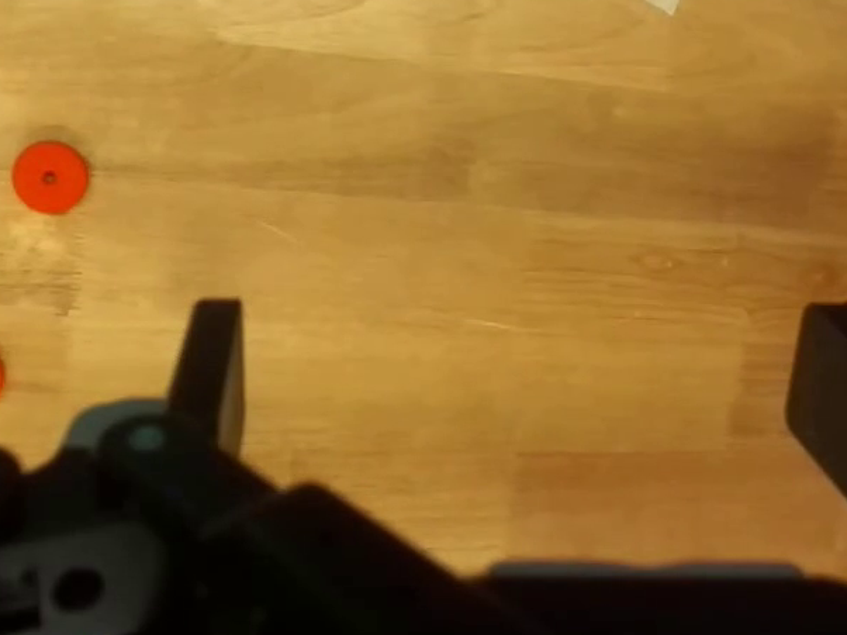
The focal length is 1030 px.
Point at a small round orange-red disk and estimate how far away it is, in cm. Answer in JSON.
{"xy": [47, 168], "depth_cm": 51.8}
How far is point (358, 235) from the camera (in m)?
0.575
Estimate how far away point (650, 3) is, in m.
0.585
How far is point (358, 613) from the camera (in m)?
0.082
